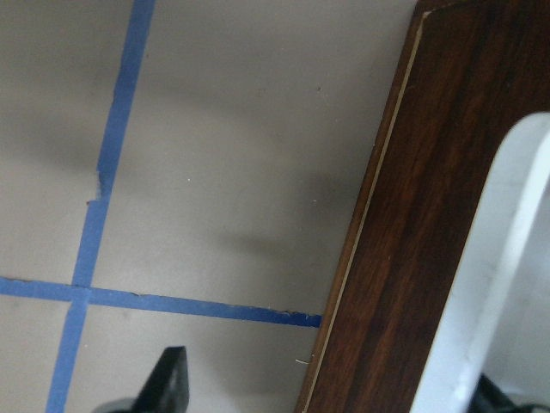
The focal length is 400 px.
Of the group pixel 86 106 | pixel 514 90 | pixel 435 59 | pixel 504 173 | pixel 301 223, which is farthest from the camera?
pixel 301 223

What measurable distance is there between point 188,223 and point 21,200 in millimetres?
87

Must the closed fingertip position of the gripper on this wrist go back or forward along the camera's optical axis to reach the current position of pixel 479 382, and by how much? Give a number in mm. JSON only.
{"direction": "back", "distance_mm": 45}

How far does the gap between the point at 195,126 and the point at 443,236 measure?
14.8 centimetres

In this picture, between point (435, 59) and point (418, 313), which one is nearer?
point (418, 313)

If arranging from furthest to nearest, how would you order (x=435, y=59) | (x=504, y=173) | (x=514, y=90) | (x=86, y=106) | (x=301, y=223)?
(x=301, y=223), (x=435, y=59), (x=86, y=106), (x=514, y=90), (x=504, y=173)

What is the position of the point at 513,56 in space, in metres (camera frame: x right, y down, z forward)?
(0.110, -0.069, 0.186)

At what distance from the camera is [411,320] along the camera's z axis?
0.213 metres

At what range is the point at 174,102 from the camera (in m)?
0.222

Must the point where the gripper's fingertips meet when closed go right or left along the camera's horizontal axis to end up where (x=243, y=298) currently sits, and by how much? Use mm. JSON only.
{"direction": "left", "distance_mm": 35}

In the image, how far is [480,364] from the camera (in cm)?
15.9

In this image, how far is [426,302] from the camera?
0.206m

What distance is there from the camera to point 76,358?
0.762ft

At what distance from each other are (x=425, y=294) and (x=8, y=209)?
8.67 inches

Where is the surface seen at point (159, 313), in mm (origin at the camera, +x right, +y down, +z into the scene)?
(-74, 68, 245)

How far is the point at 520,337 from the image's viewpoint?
0.175m

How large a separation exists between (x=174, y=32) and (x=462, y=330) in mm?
201

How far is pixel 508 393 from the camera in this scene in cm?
18.0

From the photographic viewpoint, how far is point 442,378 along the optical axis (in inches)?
5.38

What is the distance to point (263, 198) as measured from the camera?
0.831 ft

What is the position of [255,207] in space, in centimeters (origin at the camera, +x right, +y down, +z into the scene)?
(-1.5, 0.2, 25.3)

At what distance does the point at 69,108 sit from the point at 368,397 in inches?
9.01

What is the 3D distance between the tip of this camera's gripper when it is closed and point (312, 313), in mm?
129

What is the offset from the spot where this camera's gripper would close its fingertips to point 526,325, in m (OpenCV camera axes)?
(0.098, -0.007, 0.014)

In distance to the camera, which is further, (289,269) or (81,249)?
(289,269)

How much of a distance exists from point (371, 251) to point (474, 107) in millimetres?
103
